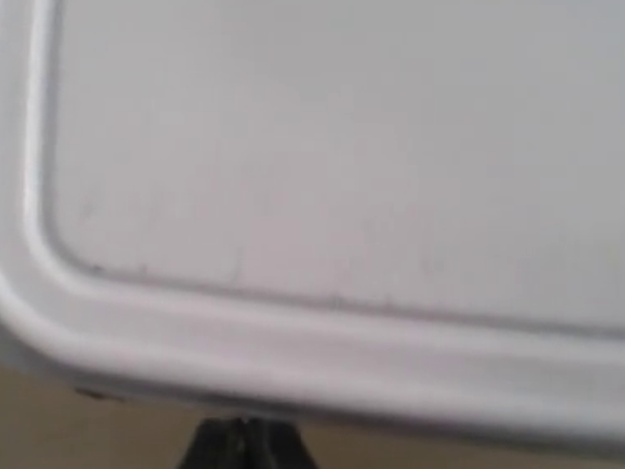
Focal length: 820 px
Find the real distance, not the image one, between pixel [14, 446] and pixel [102, 428].
Answer: 2 centimeters
Find the real distance, not the image one, between pixel [128, 464] and pixel [228, 441].
Answer: 8 centimeters
Which is nearest the camera out of pixel [228, 441] and pixel [102, 428]?
Answer: pixel [228, 441]
I want to know how far pixel [14, 446] is from the camera.
Answer: 18 centimeters
What's the depth to pixel [87, 411]?
Answer: 18 centimeters
what depth is pixel [128, 464] at
Answer: 18 centimeters
